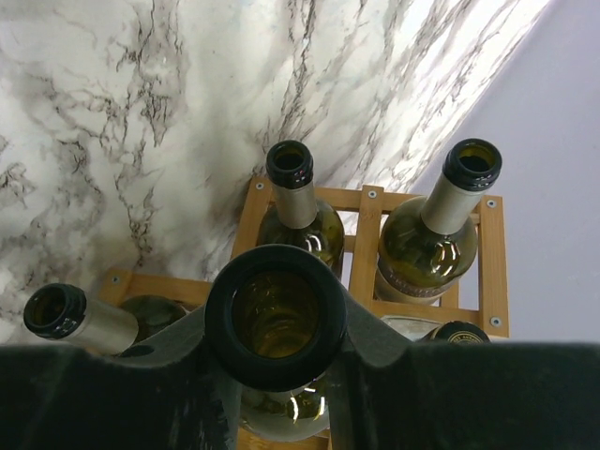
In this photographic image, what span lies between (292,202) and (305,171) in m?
0.03

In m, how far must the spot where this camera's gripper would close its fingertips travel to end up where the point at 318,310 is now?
0.05

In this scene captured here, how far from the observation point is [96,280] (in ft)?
1.06

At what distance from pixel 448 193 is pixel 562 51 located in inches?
17.44

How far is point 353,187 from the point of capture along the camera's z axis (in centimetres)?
52.2

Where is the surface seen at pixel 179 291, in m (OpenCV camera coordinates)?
(-0.106, 0.054, 0.314)

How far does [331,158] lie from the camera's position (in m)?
0.42

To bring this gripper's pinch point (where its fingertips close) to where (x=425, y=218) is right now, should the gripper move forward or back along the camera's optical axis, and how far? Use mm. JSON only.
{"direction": "forward", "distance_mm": 102}

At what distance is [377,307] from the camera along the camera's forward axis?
29.4 centimetres

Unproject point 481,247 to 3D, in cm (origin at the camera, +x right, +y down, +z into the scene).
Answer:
(15.4, 1.8, 31.6)

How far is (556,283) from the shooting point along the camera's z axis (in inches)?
22.70

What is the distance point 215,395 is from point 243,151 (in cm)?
26.6

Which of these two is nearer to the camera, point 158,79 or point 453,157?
point 453,157

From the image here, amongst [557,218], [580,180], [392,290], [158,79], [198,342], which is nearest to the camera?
[198,342]

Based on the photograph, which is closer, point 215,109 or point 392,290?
point 215,109

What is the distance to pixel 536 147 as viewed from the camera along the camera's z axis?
1.785 ft

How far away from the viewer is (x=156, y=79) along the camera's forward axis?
8.58 inches

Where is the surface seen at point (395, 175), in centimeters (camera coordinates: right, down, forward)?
(14.8, -8.3, 59.0)

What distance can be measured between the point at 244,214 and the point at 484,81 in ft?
1.37

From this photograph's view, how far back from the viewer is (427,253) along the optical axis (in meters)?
0.28

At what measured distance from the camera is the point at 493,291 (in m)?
0.30

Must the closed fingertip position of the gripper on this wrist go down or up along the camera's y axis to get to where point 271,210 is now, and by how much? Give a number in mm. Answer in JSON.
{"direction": "up", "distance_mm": 33}

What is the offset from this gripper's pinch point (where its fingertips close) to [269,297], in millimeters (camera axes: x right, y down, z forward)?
(-4, 1, -40)

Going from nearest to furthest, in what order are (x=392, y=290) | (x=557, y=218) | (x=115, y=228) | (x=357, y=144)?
(x=115, y=228) → (x=392, y=290) → (x=357, y=144) → (x=557, y=218)

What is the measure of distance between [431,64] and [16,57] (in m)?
0.37

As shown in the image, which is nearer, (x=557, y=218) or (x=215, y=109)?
(x=215, y=109)

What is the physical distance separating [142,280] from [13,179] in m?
0.14
